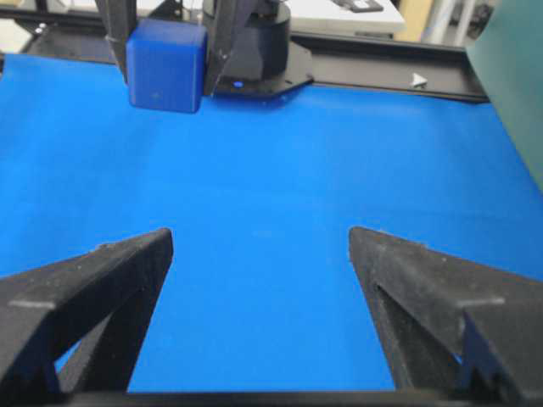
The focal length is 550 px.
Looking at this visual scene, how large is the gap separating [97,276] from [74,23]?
0.839 m

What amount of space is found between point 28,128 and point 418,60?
56.7 cm

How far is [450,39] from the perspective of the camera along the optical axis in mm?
2288

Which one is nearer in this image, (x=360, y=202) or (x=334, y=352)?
(x=334, y=352)

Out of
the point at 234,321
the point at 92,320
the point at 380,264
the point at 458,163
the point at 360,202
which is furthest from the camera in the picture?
the point at 458,163

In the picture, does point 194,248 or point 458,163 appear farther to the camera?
point 458,163

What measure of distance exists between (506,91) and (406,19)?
1.576 meters

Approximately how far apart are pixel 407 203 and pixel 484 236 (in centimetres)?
8.2

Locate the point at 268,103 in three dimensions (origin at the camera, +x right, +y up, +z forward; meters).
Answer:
(0.002, 0.138, 0.714)

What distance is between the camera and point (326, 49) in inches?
33.36

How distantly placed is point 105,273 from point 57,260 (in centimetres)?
40.0

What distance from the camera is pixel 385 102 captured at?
2.437ft

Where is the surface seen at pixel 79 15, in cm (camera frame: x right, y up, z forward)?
(-28.5, 29.7, 83.9)

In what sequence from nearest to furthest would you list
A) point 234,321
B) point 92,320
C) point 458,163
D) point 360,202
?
point 92,320
point 234,321
point 360,202
point 458,163

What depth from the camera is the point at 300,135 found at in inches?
26.15

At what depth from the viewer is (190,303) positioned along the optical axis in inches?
17.89

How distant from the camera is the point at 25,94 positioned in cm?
67.7

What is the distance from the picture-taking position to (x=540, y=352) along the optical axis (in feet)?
0.261

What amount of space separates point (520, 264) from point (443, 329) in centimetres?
47.5

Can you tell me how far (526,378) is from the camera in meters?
0.076

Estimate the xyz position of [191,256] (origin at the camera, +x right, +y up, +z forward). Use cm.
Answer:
(-6.8, -4.2, 49.5)

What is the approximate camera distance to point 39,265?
1.545ft

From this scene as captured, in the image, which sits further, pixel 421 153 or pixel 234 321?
pixel 421 153
